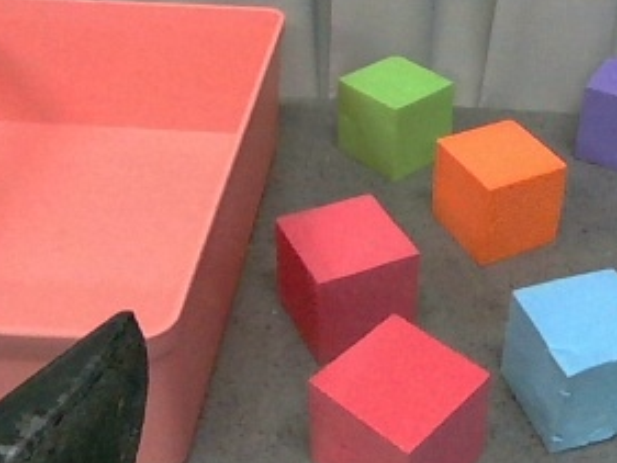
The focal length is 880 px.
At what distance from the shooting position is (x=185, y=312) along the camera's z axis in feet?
1.253

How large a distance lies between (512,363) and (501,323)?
55mm

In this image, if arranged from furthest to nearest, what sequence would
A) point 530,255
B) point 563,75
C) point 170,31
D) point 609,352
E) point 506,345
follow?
point 563,75 > point 170,31 > point 530,255 > point 506,345 > point 609,352

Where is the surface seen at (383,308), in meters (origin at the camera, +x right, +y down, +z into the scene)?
(0.041, 0.041, 0.477)

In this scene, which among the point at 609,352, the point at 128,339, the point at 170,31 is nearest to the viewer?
the point at 128,339

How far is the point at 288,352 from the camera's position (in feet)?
1.618

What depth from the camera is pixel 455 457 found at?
1.329 ft

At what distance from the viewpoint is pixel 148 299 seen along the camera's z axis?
0.531 meters

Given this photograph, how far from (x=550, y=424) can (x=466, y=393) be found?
0.207 ft

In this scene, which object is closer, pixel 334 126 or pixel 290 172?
pixel 290 172

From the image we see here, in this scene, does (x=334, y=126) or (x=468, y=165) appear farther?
(x=334, y=126)

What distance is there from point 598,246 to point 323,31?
28.3 cm

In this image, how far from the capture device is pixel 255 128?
1.760ft

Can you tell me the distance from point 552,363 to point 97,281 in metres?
0.279

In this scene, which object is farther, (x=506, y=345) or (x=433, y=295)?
(x=433, y=295)

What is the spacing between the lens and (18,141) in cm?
67.4

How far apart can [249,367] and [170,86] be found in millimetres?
261

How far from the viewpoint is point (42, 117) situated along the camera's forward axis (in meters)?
0.691

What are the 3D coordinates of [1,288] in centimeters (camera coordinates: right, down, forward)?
(-17.9, 3.3, 54.5)

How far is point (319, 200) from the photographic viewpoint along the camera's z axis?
612mm

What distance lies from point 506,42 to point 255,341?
0.327m

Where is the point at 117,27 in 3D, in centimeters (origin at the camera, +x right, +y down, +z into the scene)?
(-13.4, -14.6, 63.9)

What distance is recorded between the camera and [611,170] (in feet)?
2.081
